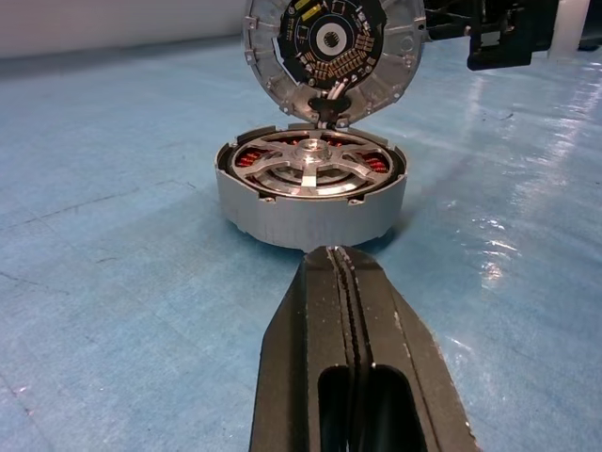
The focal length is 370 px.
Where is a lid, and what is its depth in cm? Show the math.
Location: (333, 60)
Endpoints: (248, 63), (419, 63)
Apparent span = 419 - 248 = 171 px
Real span ~ 8.1 cm
Distance from the camera = focal length * real span / apparent span = 370 * 8.1 / 171 = 17.5 cm
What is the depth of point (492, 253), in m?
0.189
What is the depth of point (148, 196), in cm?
22.2
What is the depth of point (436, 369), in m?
0.062
